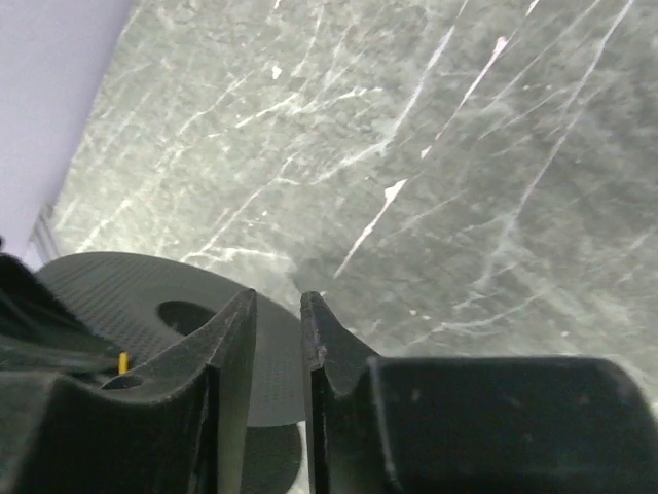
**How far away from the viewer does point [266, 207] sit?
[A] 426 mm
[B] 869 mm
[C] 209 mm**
A

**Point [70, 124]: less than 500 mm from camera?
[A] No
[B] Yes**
A

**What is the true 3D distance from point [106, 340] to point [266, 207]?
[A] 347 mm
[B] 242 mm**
B

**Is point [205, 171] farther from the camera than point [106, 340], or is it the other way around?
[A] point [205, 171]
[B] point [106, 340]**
A

